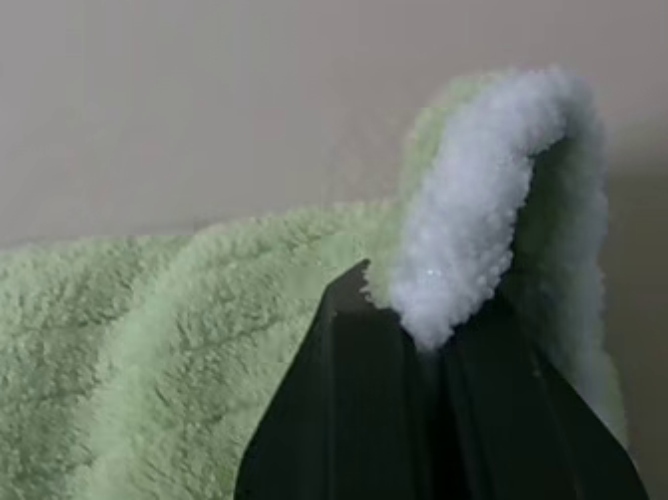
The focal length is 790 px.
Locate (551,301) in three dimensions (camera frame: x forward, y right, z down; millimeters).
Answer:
(86, 23, 6)

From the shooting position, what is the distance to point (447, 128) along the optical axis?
0.260 ft

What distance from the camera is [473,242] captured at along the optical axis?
7.5 centimetres

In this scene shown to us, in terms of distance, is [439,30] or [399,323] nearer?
[399,323]

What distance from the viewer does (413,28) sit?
140 mm

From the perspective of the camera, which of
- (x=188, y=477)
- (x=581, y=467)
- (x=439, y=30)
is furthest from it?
(x=439, y=30)

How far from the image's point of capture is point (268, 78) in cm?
14.7

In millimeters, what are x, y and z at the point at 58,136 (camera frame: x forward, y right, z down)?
(160, -57, -24)

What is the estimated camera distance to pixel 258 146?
142mm

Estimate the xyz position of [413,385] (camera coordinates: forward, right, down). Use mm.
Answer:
(70, 7, 12)

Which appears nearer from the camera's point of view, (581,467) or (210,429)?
(581,467)

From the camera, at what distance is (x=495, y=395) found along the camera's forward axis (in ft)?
0.223

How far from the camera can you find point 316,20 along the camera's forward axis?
0.482ft

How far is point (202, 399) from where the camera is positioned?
9.9cm

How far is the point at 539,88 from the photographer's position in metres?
0.077

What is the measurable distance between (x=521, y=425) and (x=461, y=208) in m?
0.021

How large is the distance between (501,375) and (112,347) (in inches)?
2.33

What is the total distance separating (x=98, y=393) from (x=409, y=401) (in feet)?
0.178

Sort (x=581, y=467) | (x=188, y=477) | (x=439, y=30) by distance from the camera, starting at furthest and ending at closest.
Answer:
(x=439, y=30), (x=188, y=477), (x=581, y=467)

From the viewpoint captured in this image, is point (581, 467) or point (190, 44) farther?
point (190, 44)

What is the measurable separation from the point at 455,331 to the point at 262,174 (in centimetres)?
7.4
